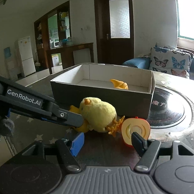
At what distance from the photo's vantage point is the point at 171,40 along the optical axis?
1485mm

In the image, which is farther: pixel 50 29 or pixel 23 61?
pixel 50 29

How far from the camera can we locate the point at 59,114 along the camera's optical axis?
0.441 feet

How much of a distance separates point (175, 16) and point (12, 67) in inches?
193.90

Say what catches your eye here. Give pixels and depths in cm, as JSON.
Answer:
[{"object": "glossy dark disc", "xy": [167, 110], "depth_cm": 28.2}, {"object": "round orange-and-cream toy", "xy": [136, 127], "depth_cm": 19.5}]

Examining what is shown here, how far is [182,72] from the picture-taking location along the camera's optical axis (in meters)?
1.24

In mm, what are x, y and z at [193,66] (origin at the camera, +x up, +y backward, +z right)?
(505, -1280, 1446)

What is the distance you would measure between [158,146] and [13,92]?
12.6 cm

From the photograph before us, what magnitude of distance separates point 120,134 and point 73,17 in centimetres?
318.3

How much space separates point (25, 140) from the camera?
0.731ft

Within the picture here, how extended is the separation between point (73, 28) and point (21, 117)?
2.99 metres

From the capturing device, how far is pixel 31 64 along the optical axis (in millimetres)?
3721

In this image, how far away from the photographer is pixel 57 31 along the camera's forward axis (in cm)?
411.4

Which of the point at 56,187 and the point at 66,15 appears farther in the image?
the point at 66,15

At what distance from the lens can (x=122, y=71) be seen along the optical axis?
0.42 m

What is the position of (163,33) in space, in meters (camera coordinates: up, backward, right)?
(1.100, -1.519, 1.077)

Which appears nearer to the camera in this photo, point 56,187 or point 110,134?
point 56,187

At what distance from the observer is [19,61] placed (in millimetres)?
3500
